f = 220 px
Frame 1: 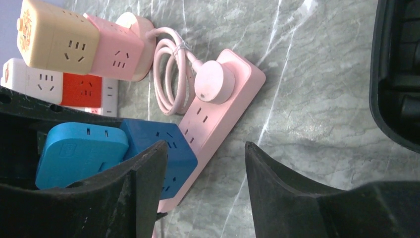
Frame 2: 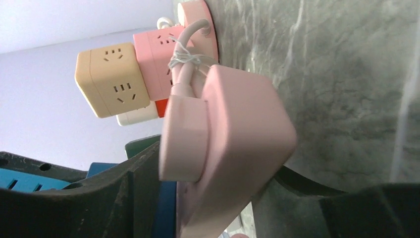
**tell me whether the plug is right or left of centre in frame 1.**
left

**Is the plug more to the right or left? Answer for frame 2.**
left

